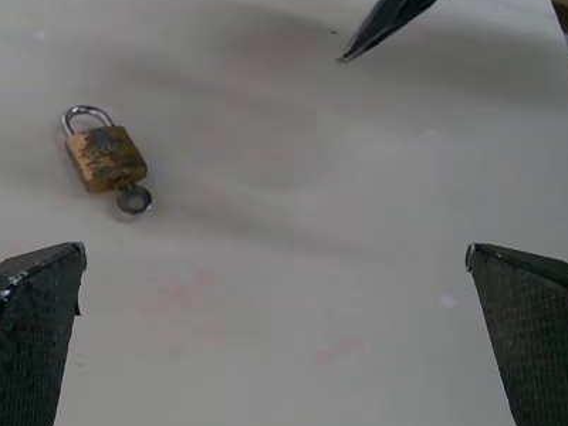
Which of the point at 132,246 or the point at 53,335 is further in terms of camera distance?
the point at 132,246

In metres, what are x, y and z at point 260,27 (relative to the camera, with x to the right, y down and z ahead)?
(-0.012, -0.090, 0.273)

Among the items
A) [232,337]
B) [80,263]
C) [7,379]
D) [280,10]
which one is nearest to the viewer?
[7,379]

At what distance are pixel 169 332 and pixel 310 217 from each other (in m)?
0.070

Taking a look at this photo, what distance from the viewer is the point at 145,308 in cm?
16.3

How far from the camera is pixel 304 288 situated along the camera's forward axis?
184mm

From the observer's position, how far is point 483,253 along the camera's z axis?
0.100 metres

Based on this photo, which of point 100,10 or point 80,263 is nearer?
point 80,263

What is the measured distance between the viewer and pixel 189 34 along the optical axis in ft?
0.836

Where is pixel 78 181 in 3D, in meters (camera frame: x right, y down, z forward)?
(-0.070, -0.011, 0.186)

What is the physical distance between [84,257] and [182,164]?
4.37 inches

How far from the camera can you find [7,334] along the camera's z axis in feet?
0.216

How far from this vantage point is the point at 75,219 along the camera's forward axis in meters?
0.177

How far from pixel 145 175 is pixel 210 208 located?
0.026 meters

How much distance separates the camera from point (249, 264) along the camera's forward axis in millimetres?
184

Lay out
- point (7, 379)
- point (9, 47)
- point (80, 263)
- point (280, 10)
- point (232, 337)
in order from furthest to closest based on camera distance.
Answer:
1. point (280, 10)
2. point (9, 47)
3. point (232, 337)
4. point (80, 263)
5. point (7, 379)

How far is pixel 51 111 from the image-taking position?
0.664 ft

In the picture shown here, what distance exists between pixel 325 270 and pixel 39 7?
17.2 centimetres

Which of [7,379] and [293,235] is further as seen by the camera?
[293,235]

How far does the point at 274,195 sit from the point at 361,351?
6.5cm

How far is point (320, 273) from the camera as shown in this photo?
189mm

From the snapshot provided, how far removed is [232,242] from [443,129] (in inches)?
4.78

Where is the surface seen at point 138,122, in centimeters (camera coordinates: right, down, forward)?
(-5.6, -3.5, 21.1)
